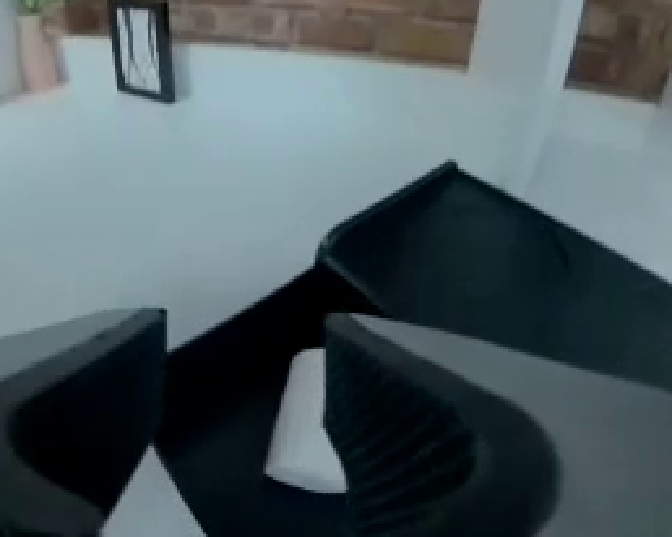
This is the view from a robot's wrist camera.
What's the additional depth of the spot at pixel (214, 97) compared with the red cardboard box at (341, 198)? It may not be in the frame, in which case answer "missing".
missing
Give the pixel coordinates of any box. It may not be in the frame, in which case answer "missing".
(556, 280)
